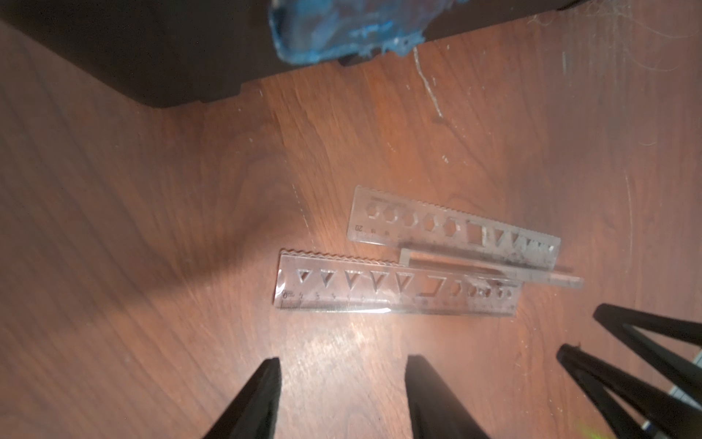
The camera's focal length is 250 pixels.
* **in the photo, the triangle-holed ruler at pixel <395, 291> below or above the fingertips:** Above.
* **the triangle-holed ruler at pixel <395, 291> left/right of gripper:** Right.
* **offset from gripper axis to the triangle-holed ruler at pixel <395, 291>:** 3.3 centimeters right; 2.7 centimeters down.
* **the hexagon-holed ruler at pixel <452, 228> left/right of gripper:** Right.
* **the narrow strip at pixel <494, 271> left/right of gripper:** Right.
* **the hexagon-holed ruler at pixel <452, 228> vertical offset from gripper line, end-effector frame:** 0.4 centimeters up.
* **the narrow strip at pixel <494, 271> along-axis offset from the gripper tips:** 10.1 centimeters.
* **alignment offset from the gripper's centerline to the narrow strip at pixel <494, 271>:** 12.2 centimeters right; 3.7 centimeters down.
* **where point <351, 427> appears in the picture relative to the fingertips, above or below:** Below.
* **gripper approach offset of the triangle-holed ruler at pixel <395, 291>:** 6.8 centimeters.
